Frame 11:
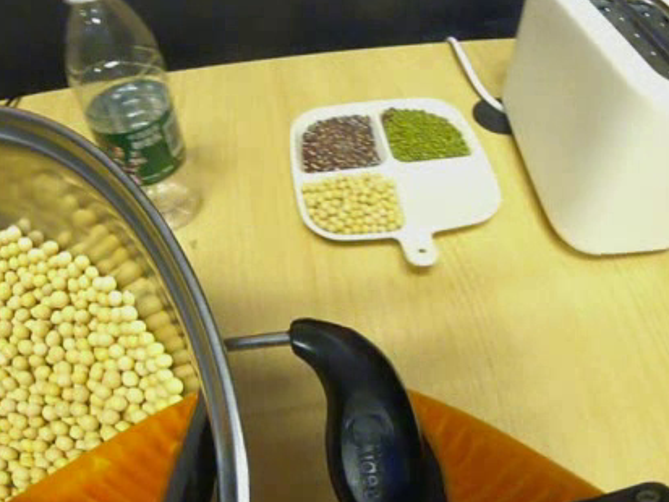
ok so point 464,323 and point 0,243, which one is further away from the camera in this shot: point 464,323
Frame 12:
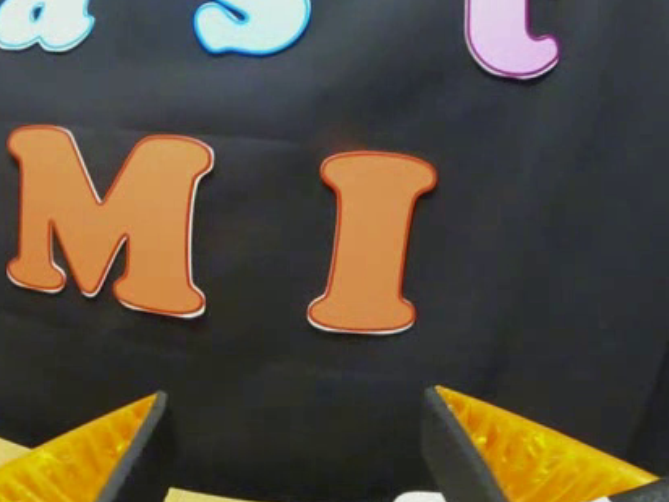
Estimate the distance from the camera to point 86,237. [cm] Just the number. 73.3
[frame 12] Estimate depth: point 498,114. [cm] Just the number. 68.0
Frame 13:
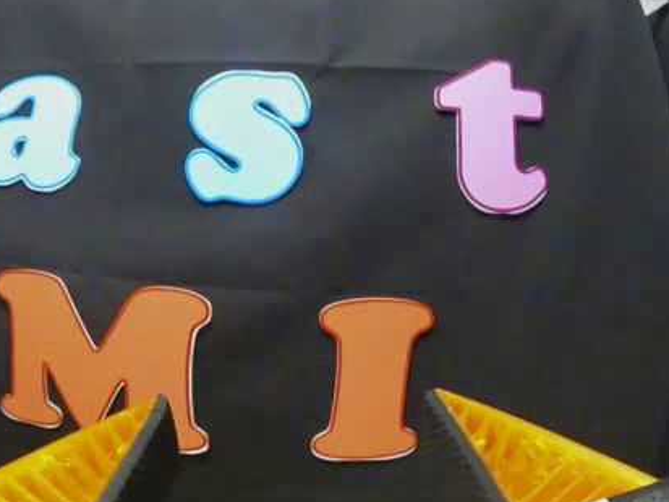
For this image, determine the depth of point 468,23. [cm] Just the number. 78.3
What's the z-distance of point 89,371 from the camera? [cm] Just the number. 69.2
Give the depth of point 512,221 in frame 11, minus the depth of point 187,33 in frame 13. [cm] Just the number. -42.2
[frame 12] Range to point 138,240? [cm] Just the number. 73.0
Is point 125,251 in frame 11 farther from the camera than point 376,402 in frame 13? no
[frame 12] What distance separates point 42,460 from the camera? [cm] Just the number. 10.1
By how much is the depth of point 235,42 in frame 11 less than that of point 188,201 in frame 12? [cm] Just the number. 16.3
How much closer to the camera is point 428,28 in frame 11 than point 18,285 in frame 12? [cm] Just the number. 18.7
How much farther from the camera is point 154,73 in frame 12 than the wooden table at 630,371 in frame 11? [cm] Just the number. 40.7
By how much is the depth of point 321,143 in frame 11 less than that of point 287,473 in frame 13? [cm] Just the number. 33.7
